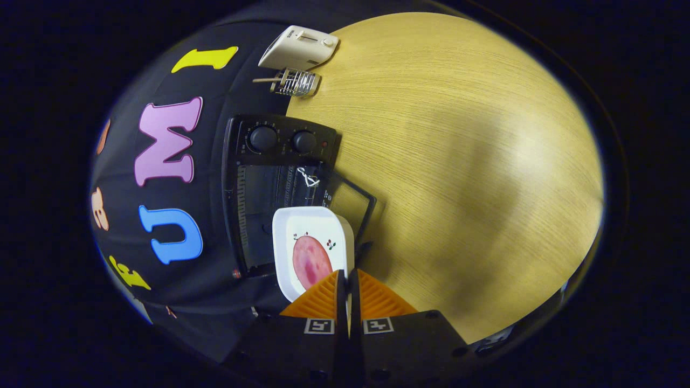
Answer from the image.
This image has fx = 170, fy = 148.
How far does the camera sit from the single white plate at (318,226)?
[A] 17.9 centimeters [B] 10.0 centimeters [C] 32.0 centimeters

A

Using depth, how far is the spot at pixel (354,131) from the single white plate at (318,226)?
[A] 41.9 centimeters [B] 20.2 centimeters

B

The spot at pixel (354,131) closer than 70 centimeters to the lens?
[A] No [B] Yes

B

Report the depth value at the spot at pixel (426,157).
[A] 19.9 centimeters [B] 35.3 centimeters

A

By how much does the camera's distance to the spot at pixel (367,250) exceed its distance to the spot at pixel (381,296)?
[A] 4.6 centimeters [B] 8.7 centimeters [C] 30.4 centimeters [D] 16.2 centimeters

D

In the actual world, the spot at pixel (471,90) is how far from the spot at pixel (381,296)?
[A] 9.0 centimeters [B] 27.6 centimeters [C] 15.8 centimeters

B

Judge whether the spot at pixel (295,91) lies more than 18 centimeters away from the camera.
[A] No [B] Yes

B

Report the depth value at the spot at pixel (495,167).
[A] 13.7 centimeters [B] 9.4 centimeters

A

